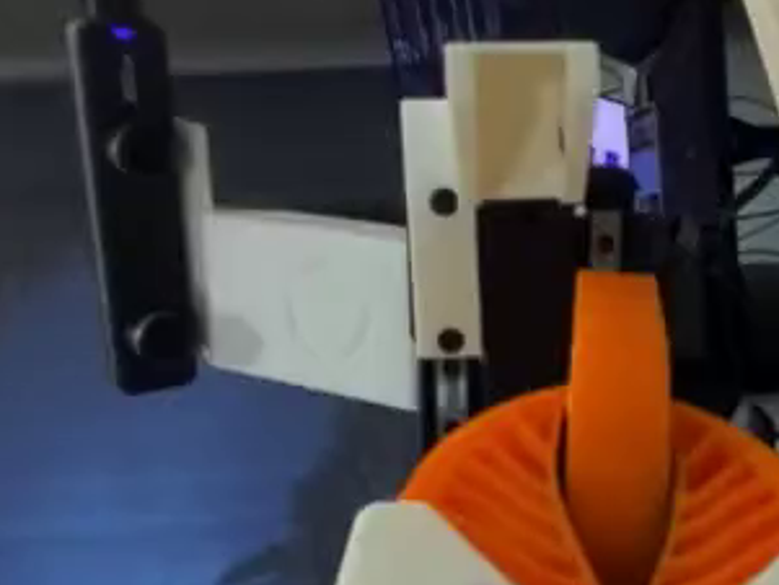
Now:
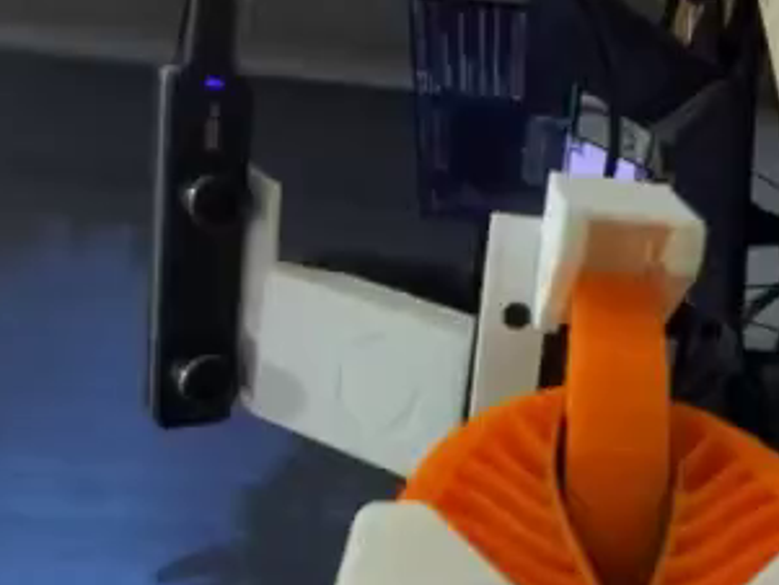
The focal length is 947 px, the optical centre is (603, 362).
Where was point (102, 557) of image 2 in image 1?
[155, 564]
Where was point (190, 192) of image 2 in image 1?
[113, 146]
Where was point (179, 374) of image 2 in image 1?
[133, 334]
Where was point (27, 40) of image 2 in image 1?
[8, 67]
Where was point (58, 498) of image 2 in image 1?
[104, 512]
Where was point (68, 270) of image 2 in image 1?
[82, 290]
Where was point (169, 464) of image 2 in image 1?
[207, 466]
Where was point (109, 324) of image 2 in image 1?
hidden
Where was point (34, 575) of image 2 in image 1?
out of view
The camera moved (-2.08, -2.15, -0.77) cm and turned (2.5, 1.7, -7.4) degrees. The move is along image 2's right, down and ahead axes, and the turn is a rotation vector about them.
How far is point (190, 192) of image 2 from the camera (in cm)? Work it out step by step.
Same point in image 1: (113, 146)
Lens distortion: small
Without the rotation = (113, 146) rotated by (-2.5, -1.7, 7.4) degrees = (112, 123)
Shift in x = 112 - 190 = -78 px
Pixels from centre = 112 - 603 = -491 px
Depth = (focal length × move right - pixels from centre × move ahead) / shift = (947 × (-2.08) - (-491) × (-0.77)) / (-78) = (-1969.76 - 378.07) / (-78) = -2347.83 / (-78) = 30.1 cm
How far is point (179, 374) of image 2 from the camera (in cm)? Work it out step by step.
Same point in image 1: (133, 334)
Lens distortion: small
Without the rotation = (133, 334) rotated by (-2.5, -1.7, 7.4) degrees = (103, 312)
Shift in x = 103 - 179 = -76 px
Pixels from centre = 103 - 603 = -500 px
Depth = (focal length × move right - pixels from centre × move ahead) / shift = (947 × (-2.08) - (-500) × (-0.77)) / (-76) = (-1969.76 - 385) / (-76) = -2354.76 / (-76) = 31.0 cm
